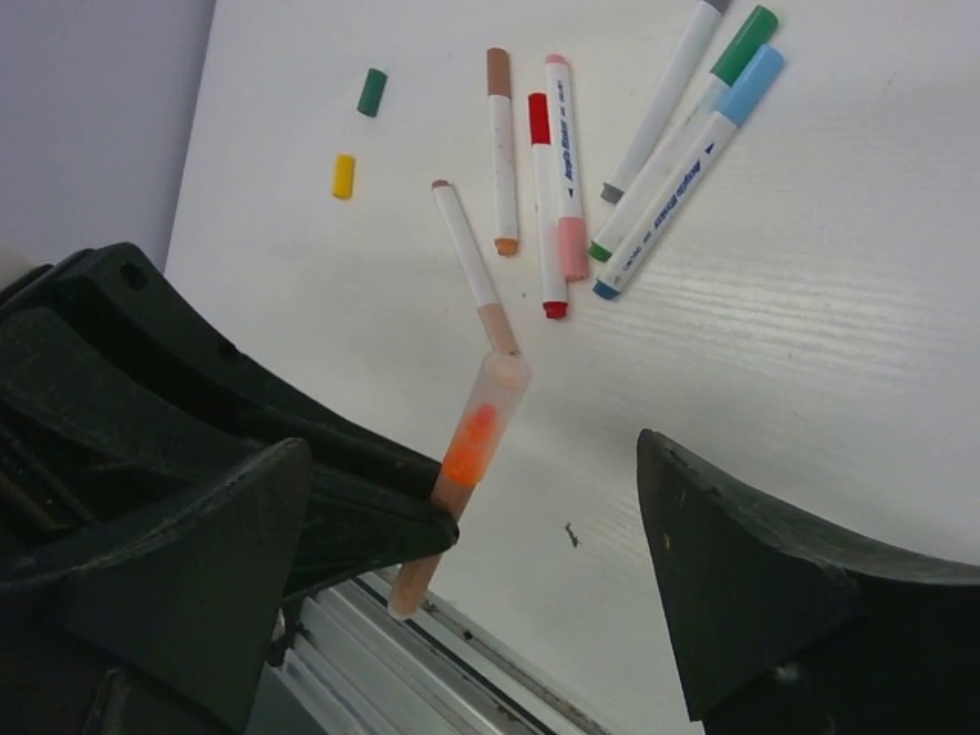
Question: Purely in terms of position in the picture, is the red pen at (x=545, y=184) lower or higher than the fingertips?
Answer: higher

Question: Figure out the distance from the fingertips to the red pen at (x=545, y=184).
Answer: 0.203 m

